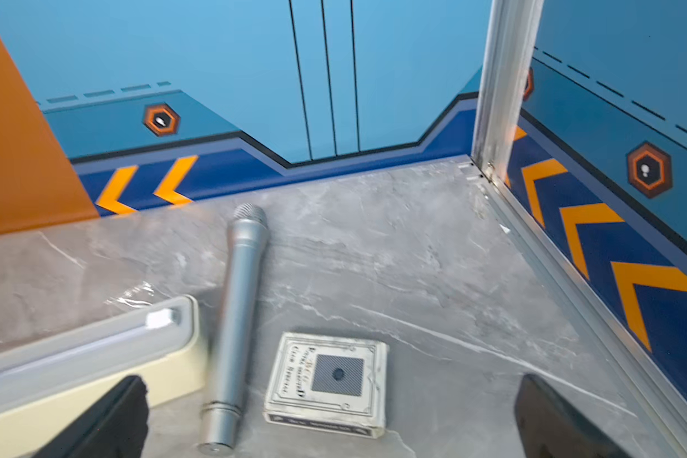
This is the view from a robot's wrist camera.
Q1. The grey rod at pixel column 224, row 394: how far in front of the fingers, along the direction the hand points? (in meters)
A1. The grey rod at pixel column 224, row 394 is 0.131 meters ahead.

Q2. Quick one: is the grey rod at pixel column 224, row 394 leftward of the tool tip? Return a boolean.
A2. true

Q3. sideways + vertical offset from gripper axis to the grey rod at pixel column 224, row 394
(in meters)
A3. The gripper should go 0.085 meters to the left and 0.184 meters down.

